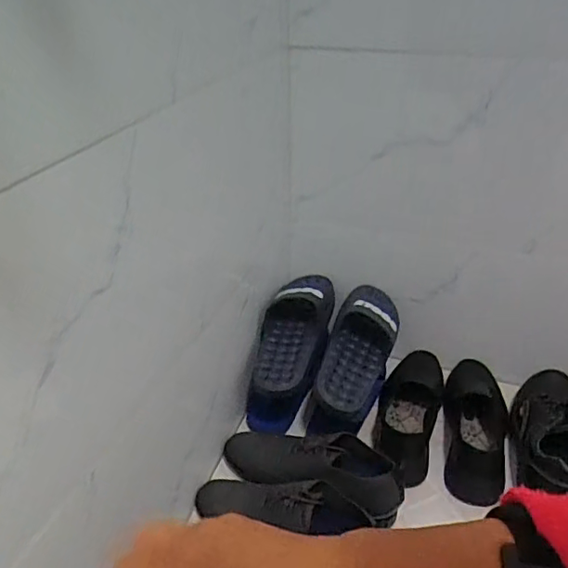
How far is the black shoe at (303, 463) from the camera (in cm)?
83.0
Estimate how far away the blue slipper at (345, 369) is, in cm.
91.6
